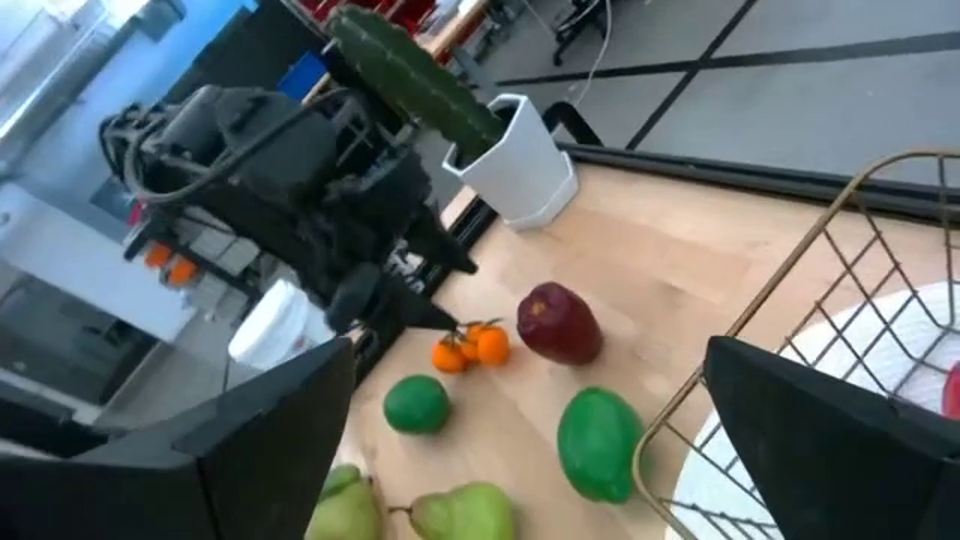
<question>How far are the gripper fingertips from the green pear at <468, 512>? No need to be exact. Answer in a sentence.</question>
<answer>From the fingertips, the distance to the green pear at <468, 512> comes to 33 centimeters.</answer>
<question>fingertips to the glossy dark red apple at <558, 329>, forward component along the gripper's axis only? No need to be exact. Answer in a sentence.</question>
<answer>Looking down the gripper's axis, the fingertips are behind the glossy dark red apple at <558, 329> by 29 centimeters.</answer>
<question>How far to the left or right of where the gripper is pointing is the glossy dark red apple at <558, 329>? No need to be exact. Answer in a sentence.</question>
<answer>The off-center distance of the glossy dark red apple at <558, 329> from the gripper centerline is 6 centimeters to the right.</answer>
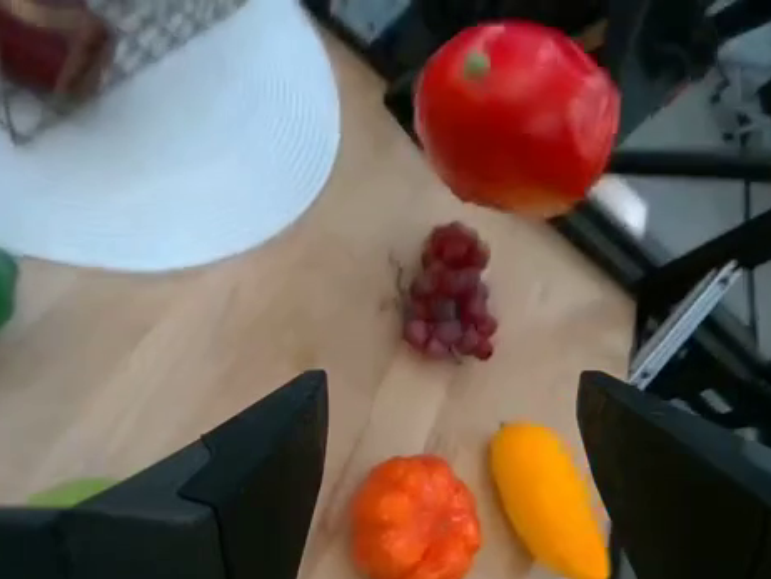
<question>How far are the gripper fingertips from the basket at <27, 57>? No need to be exact. Answer in a sentence.</question>
<answer>From the fingertips, the distance to the basket comes to 30 centimeters.</answer>
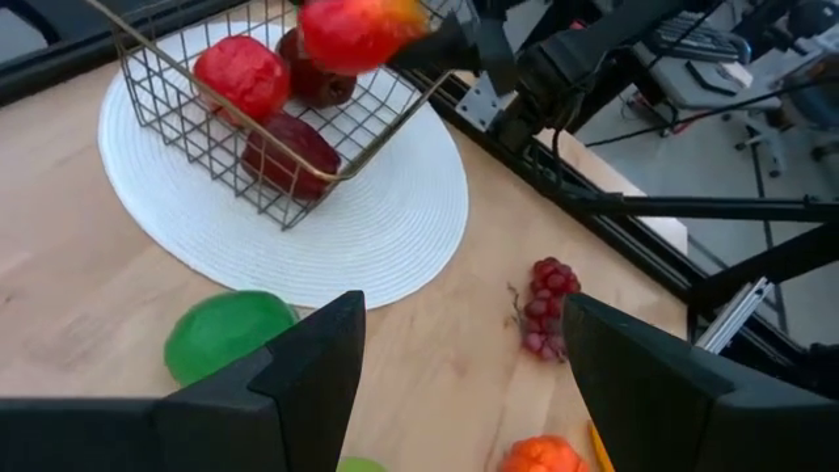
<question>How far are the gripper fingertips from the green lime at <231, 323>? No need to be exact. Answer in a sentence.</question>
<answer>From the fingertips, the distance to the green lime at <231, 323> comes to 21 centimeters.</answer>
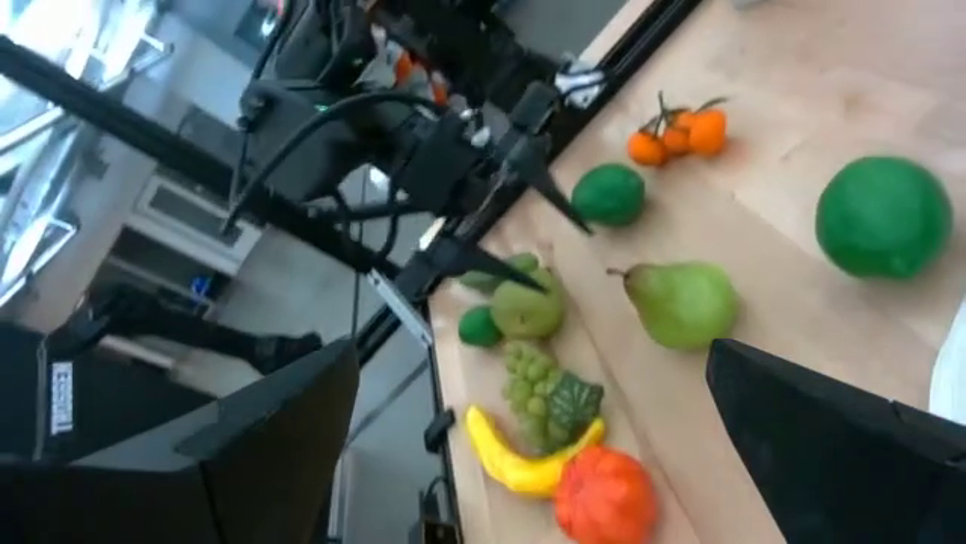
<question>How far are the gripper fingertips from the green pear at <524, 310>? No need to be exact. Answer in a sentence.</question>
<answer>From the fingertips, the distance to the green pear at <524, 310> comes to 41 centimeters.</answer>
